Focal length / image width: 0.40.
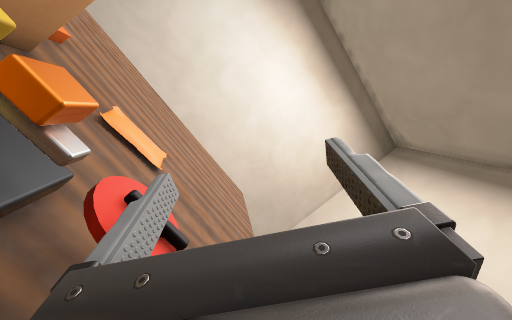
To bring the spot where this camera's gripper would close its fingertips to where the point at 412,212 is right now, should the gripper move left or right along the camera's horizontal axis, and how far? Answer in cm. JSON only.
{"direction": "right", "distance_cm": 5.0}

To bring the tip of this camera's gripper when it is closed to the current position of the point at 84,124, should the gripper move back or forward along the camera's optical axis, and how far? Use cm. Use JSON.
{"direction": "forward", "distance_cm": 15.1}

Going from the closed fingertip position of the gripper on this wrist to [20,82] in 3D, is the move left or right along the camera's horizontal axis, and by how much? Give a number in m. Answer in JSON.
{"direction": "left", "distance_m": 0.123}

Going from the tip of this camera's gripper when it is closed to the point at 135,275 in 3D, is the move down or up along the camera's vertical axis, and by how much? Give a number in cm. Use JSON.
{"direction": "down", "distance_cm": 2.7}

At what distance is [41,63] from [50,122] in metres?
0.036

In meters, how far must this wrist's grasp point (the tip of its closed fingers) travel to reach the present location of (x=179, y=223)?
0.247

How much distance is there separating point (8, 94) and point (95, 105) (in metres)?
0.042

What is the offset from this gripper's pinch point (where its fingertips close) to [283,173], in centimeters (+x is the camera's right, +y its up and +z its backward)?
(39.3, -18.4, -284.5)

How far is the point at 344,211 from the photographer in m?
2.782

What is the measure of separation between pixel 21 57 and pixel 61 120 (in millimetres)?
37

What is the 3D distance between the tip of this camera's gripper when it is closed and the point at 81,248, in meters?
0.161

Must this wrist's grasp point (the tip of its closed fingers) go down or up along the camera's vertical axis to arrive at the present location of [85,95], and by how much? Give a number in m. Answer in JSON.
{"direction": "up", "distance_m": 0.051}

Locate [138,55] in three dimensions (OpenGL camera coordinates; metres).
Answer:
(-1.318, 1.172, -2.388)

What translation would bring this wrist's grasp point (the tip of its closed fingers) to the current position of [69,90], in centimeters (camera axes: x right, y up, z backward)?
(-11.3, 5.0, 1.7)

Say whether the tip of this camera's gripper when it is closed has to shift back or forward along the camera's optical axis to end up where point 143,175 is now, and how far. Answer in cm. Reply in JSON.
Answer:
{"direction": "forward", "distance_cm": 19.7}

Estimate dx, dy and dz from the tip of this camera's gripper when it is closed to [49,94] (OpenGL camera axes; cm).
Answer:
(-11.1, 4.3, 3.2)

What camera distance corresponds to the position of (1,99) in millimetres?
123

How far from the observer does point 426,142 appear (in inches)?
102.82

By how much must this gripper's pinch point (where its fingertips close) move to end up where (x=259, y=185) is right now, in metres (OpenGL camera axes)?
(0.054, -0.351, -2.826)

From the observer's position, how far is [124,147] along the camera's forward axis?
0.357 metres
